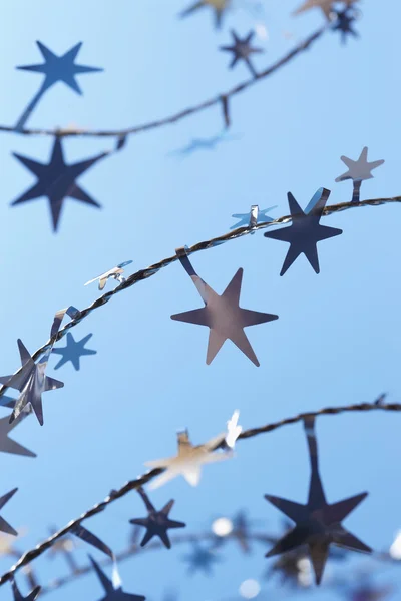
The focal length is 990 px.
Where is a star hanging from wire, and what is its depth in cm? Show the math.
Pixel: (317, 516)
Opposite edges: (309, 418), (319, 582)
Size in the image = sqrt((319 - 309)**2 + (582 - 418)**2) = 164 px
True size ~ 3.9 cm
Distance = focal length * true size / size in the image = 990 * 3.9 / 164 = 23.5 cm
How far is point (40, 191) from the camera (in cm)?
29.4
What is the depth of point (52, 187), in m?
0.294
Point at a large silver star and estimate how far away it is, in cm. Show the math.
Pixel: (225, 317)
Opposite edges: (190, 276), (259, 364)
Size in the image = sqrt((259 - 190)**2 + (364 - 276)**2) = 112 px
True size ~ 2.9 cm
Distance = focal length * true size / size in the image = 990 * 2.9 / 112 = 25.6 cm
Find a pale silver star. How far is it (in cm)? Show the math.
Pixel: (187, 460)
Opposite edges: (149, 484), (224, 439)
Size in the image = sqrt((224 - 149)**2 + (484 - 439)**2) = 87 px
True size ~ 2.2 cm
Distance = focal length * true size / size in the image = 990 * 2.2 / 87 = 25.0 cm
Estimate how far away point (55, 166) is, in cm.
29.2
